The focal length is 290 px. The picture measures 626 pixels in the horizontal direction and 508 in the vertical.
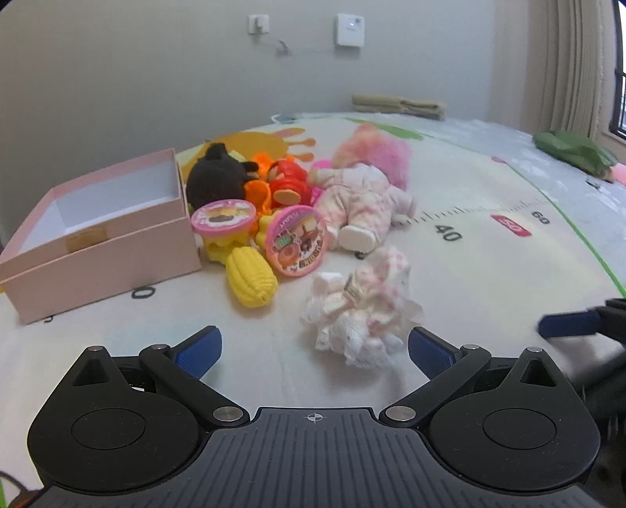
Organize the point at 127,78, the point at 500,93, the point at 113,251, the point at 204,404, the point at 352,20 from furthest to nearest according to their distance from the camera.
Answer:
the point at 500,93 → the point at 352,20 → the point at 127,78 → the point at 113,251 → the point at 204,404

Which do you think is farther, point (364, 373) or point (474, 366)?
point (364, 373)

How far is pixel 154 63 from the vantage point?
0.847 m

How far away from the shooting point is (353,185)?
0.268 m

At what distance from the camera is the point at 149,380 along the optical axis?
8.2 centimetres

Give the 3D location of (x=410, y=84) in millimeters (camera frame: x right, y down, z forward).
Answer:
(482, -868, 1221)

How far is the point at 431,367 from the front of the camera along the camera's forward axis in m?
0.109

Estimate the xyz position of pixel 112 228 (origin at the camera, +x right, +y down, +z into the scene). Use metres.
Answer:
(-0.152, -0.023, 0.183)

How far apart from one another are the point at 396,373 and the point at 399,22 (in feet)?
4.974

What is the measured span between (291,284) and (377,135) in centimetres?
19.5

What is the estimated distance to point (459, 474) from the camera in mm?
39

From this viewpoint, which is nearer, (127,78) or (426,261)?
(426,261)

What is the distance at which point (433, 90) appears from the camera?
1265mm

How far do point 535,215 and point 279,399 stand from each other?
41.3 centimetres

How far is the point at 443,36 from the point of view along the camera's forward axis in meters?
1.094

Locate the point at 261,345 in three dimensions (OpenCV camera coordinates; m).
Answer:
(-0.033, 0.055, 0.177)

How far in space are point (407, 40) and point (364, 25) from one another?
24.0 centimetres

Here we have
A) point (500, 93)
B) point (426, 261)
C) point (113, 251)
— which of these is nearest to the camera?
point (113, 251)

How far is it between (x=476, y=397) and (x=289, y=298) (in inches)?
6.41

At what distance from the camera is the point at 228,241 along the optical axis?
0.740ft

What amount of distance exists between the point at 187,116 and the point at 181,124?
0.146ft

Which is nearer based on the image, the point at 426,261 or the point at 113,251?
the point at 113,251

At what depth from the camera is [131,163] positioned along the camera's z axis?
0.316 m
